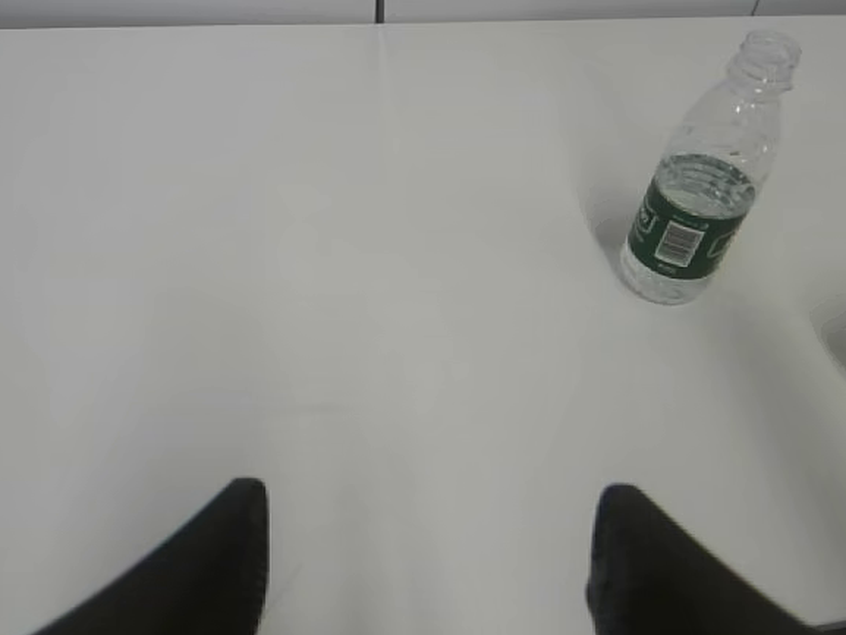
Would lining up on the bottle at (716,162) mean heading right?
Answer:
yes
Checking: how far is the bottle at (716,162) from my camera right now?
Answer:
0.403 meters
